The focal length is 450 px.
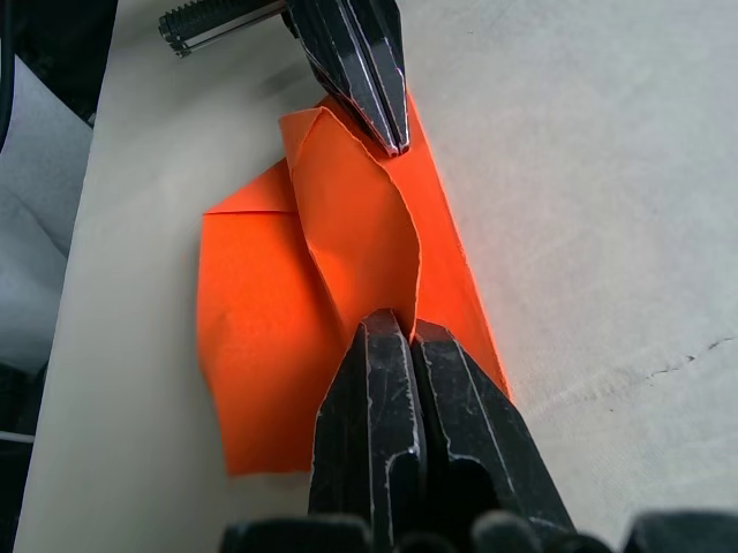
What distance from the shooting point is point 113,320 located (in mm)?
162

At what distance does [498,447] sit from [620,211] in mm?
76

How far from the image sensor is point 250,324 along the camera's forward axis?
119 millimetres

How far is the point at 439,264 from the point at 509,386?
3.5 cm

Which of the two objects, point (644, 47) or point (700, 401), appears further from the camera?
point (644, 47)

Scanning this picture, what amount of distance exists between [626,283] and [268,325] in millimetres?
87

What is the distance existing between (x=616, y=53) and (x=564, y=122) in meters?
0.029

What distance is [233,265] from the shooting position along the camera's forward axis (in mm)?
131

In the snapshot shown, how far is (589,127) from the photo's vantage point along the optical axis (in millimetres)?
124

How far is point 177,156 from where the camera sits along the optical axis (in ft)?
0.639

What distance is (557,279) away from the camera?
107 millimetres

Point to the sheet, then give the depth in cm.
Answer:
(266, 323), 11.8 cm

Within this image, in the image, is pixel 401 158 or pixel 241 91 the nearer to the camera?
pixel 401 158

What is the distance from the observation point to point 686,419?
85mm

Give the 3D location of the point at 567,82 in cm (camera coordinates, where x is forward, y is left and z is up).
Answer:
(13.3, -5.9, 5.7)

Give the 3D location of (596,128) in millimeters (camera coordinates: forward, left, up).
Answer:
(123, -62, 40)

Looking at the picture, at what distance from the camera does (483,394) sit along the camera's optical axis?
6.8 cm

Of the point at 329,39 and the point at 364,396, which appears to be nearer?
the point at 364,396
